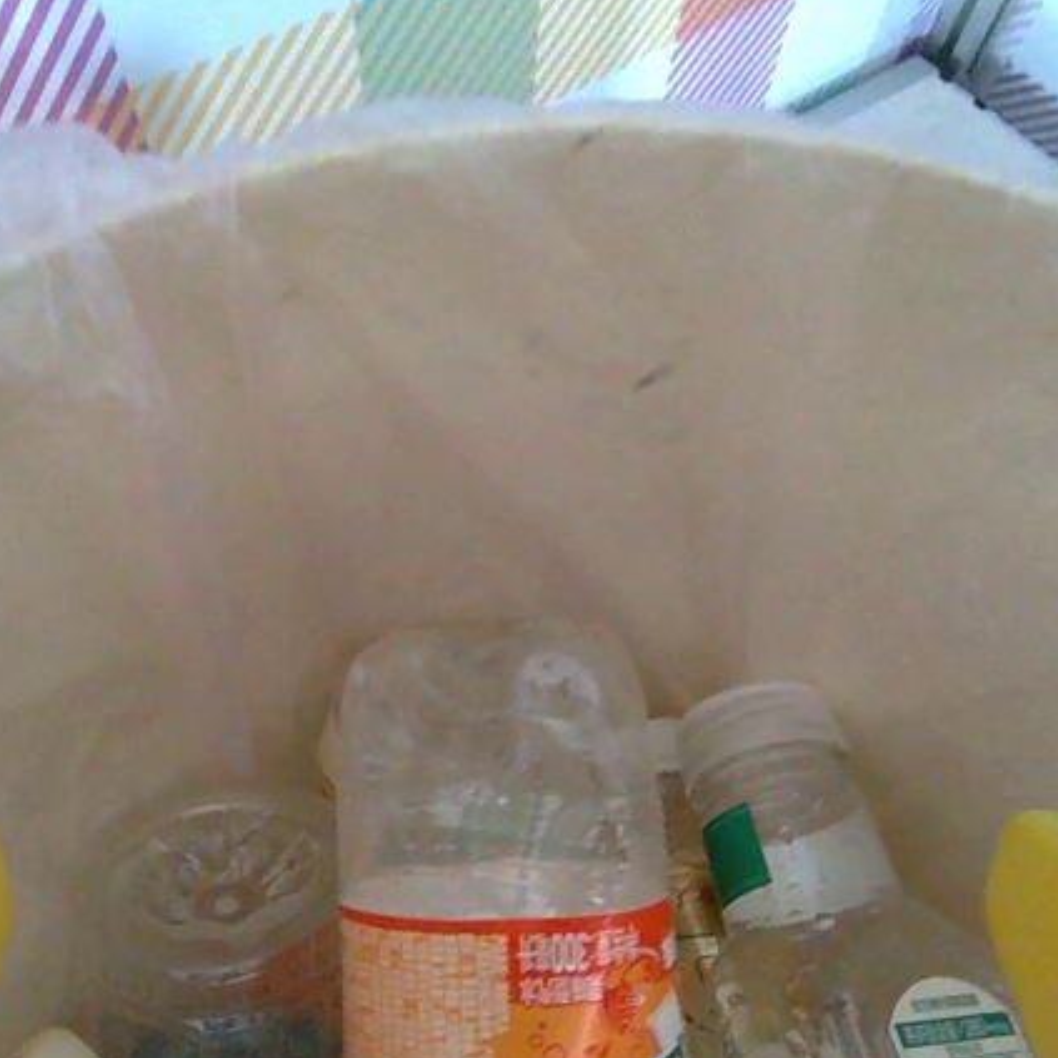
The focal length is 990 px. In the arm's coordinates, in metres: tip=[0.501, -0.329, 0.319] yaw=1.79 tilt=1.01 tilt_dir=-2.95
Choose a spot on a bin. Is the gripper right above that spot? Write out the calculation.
Bin: pixel (78, 473)
Spot straight below the gripper: (477, 954)
Offset right in the picture ≈ -0.056 m
Offset up in the picture ≈ 0.056 m
Picture right, in the arm's axes = (cos(yaw), sin(yaw)) = (cos(1.79), sin(1.79)) = (-0.217, 0.976)
Picture up, in the arm's axes = (-sin(yaw), cos(yaw)) = (-0.976, -0.217)
Move = offset right * picture right + offset up * picture up = -0.056 * (-0.217, 0.976) + 0.056 * (-0.976, -0.217) = (-0.043, -0.067) m
Target = tip + move = (0.501, -0.329) + (-0.043, -0.067) = (0.458, -0.396) m
Length of the move = sqrt((-0.043)^2 + (-0.067)^2) = 0.080 m
Lined up (within 0.02 m)? 0.080 >= 0.02, so no
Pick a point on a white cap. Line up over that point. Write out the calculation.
White cap: pixel (744, 719)
Spot straight below the gripper: (477, 954)
Offset right in the picture ≈ 0.065 m
Offset up in the picture ≈ 0.057 m
Picture right, in the arm's axes = (cos(yaw), sin(yaw)) = (cos(1.79), sin(1.79)) = (-0.217, 0.976)
Picture up, in the arm's axes = (-sin(yaw), cos(yaw)) = (-0.976, -0.217)
Move = offset right * picture right + offset up * picture up = 0.065 * (-0.217, 0.976) + 0.057 * (-0.976, -0.217) = (-0.070, 0.051) m
Target = tip + move = (0.501, -0.329) + (-0.070, 0.051) = (0.431, -0.278) m
Length of the move = sqrt((-0.070)^2 + 0.051^2) = 0.087 m
Lined up before the move (within 0.02 m)? 0.087 >= 0.02, so no
